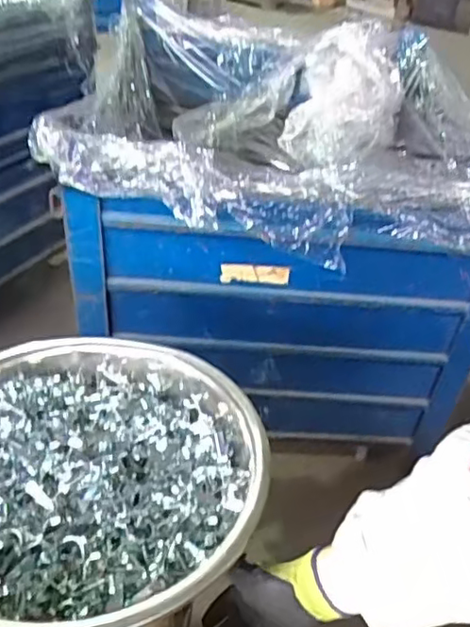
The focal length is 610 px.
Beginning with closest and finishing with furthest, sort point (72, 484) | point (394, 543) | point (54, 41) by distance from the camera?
1. point (394, 543)
2. point (72, 484)
3. point (54, 41)

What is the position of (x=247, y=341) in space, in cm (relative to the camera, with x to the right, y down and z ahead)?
(2.6, 5.7, 122.6)

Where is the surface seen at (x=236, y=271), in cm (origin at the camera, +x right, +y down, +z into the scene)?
(0.3, -7.5, 112.5)

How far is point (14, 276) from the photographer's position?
73.27 inches

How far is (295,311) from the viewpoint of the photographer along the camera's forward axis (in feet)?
3.89

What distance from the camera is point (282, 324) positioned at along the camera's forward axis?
120.4 centimetres

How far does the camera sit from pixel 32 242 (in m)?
1.89

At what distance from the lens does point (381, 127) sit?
63.11 inches

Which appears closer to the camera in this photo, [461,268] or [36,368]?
[36,368]

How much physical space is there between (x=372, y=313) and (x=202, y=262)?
0.35 metres

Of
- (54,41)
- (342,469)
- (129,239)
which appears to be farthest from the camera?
(54,41)

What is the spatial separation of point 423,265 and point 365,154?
1.694ft

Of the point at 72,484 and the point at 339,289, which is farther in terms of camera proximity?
the point at 339,289

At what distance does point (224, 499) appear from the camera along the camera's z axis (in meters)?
0.65

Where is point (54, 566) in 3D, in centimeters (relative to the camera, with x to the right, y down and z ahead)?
(-17.3, 24.2, 56.9)

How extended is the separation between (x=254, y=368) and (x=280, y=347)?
3.00 inches

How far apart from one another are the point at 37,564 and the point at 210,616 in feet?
0.66

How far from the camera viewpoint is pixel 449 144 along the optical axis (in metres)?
1.47

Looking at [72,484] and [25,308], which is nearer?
[72,484]

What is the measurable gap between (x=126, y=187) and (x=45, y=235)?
3.330ft

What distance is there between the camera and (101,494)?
2.082 ft

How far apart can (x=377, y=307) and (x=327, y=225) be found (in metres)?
0.21

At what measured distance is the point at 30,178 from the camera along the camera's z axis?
1.77 metres
